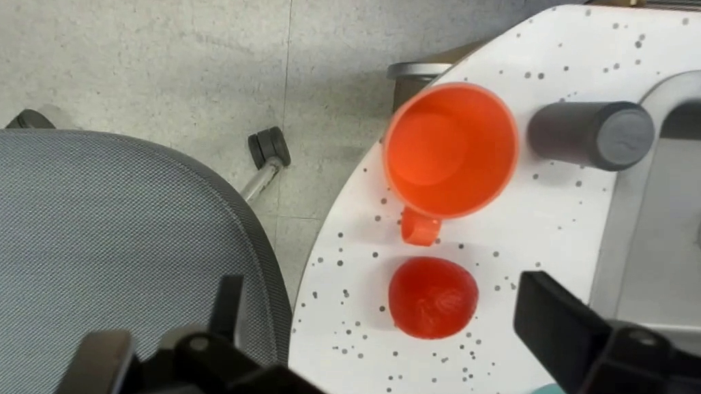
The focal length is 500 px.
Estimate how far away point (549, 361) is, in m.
0.142
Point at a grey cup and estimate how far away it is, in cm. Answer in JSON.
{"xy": [592, 133], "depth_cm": 20.0}
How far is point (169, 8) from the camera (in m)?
0.734
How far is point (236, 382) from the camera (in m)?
0.093
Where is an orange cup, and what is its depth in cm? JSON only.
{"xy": [449, 149], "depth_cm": 25.3}
